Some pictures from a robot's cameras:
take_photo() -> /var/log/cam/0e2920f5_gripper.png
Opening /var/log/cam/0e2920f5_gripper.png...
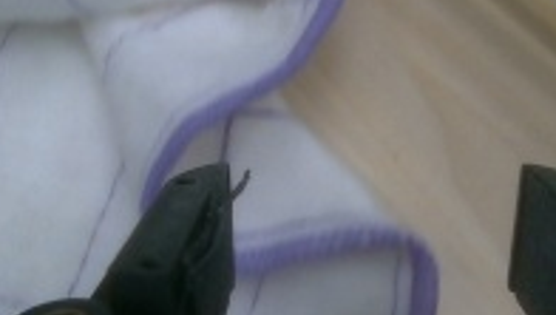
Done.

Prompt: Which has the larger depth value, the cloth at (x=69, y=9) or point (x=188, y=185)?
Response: That's the cloth at (x=69, y=9).

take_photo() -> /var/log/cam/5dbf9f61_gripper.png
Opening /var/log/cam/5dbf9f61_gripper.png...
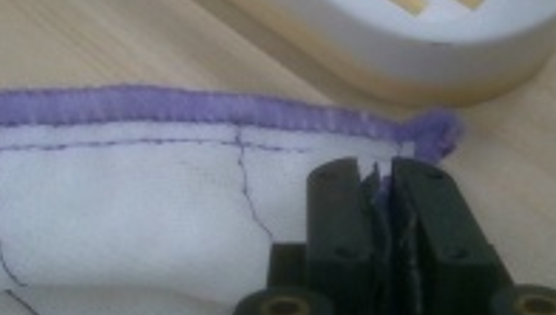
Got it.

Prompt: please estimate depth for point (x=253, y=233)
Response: Maybe 10.3 cm.

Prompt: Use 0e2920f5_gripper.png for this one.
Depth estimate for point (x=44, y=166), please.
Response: Approximately 17.2 cm.

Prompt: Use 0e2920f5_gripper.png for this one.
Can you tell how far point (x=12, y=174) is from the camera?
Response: 17.1 cm or so.

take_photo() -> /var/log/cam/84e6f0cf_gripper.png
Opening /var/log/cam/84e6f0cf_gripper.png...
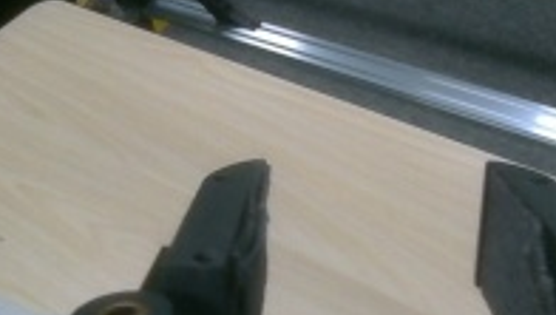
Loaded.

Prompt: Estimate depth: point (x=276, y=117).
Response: It's about 44.1 cm away.

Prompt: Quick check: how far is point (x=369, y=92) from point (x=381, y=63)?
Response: Estimated: 7.0 cm.

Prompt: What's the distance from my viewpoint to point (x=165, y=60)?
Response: Depth: 50.2 cm.

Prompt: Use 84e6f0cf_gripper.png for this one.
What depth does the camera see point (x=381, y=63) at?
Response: It's roughly 136.0 cm from the lens.

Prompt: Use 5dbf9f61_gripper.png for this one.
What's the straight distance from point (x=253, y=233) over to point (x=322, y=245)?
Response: Close to 2.7 cm.

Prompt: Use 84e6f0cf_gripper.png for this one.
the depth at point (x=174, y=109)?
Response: 46.4 cm or so.

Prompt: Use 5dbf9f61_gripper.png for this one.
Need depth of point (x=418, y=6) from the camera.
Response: I'd estimate 13.3 cm.

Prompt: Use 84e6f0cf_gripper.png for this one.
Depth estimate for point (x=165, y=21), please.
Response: That's 161.0 cm.

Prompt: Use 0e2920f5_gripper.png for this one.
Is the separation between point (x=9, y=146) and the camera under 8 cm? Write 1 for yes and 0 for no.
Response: 0

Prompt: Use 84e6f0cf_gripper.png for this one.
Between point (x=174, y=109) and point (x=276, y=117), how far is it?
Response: Best guess: 7.9 cm.

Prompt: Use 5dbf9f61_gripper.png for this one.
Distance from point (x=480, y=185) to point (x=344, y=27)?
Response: Roughly 4.4 cm.

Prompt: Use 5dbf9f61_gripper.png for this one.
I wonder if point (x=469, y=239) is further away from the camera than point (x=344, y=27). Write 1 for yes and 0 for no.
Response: 0

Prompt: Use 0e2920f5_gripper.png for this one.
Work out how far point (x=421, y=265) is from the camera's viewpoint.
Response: Maybe 15.6 cm.

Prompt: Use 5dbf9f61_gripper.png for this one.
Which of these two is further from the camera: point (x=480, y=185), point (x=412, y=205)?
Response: My answer is point (x=480, y=185).

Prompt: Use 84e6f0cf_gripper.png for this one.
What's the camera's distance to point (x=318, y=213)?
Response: I'd say 38.2 cm.

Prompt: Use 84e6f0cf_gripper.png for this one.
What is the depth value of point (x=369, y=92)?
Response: About 134.9 cm from the camera.

